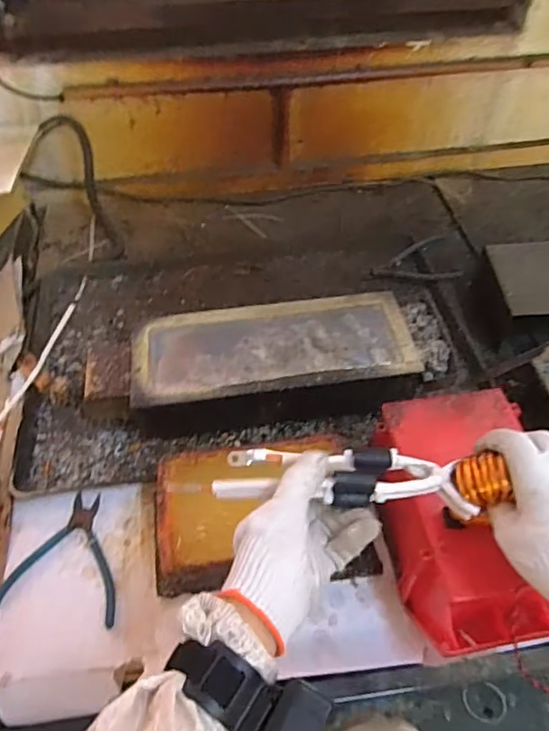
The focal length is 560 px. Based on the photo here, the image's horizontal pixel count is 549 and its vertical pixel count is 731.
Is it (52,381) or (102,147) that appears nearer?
(52,381)

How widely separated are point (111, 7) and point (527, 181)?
82.4cm

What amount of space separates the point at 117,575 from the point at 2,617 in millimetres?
118

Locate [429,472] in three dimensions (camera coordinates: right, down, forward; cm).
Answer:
(12.9, 8.9, 46.9)

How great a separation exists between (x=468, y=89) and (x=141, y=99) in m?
0.58

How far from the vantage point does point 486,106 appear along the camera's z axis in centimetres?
103.7

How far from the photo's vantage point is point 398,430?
0.57 metres

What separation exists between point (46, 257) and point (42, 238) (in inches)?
2.11

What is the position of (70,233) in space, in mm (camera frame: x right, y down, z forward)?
(-365, -237, 1010)

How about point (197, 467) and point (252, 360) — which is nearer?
point (197, 467)

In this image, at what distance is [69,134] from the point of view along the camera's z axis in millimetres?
994

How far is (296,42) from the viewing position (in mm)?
953

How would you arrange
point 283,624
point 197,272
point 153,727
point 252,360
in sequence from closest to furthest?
point 153,727
point 283,624
point 252,360
point 197,272

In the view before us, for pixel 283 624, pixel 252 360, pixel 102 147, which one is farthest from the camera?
pixel 102 147

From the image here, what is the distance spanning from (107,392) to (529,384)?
1.787 feet

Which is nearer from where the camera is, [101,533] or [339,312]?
[101,533]

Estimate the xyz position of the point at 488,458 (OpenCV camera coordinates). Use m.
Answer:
(0.169, 0.074, 0.444)

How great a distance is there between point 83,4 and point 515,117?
0.78 meters

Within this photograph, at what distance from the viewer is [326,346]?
695 mm

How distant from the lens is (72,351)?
80.9cm

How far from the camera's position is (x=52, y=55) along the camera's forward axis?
90.2 centimetres

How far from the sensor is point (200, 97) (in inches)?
38.32

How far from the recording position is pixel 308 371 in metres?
0.66
